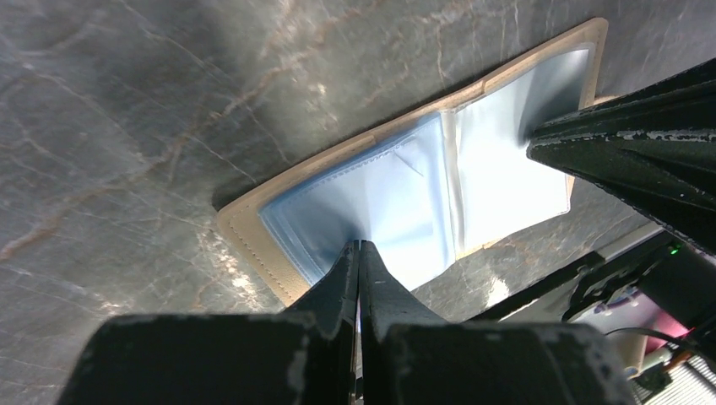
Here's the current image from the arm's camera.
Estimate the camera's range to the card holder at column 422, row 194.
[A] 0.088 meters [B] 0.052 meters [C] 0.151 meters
C
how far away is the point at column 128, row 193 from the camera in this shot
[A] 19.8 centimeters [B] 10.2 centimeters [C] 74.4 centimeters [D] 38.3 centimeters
B
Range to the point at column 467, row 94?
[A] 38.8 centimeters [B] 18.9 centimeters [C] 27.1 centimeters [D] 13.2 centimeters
D
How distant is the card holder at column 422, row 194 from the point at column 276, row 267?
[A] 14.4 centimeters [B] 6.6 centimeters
B
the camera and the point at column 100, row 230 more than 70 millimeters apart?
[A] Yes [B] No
A
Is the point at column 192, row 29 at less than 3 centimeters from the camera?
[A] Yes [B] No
B
